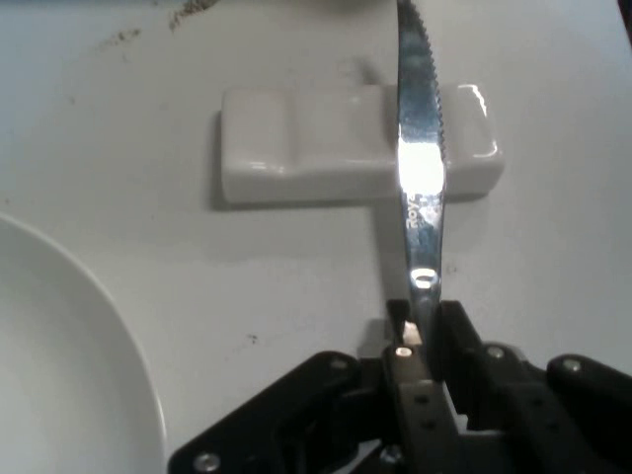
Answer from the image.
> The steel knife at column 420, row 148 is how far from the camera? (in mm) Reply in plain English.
It's 192 mm away.
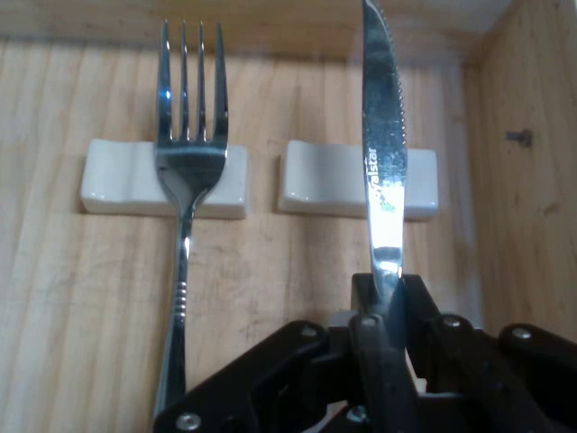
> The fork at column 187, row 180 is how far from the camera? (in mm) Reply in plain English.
It's 240 mm away.
